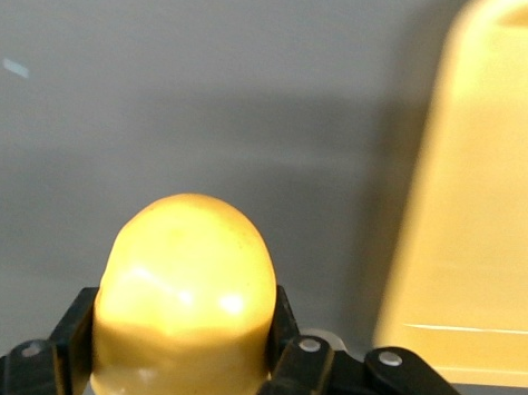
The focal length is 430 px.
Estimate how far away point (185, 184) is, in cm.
28.1
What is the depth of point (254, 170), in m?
0.278
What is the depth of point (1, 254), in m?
0.299
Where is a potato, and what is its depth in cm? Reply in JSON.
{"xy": [186, 308], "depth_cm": 11.4}
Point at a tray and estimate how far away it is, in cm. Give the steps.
Location: (486, 204)
Opposite edges: (467, 3), (467, 383)
Apparent size = 383 - 3 = 380 px
Physical size ≈ 24.6 cm
Distance = focal length * physical size / apparent size = 430 * 24.6 / 380 = 27.8 cm
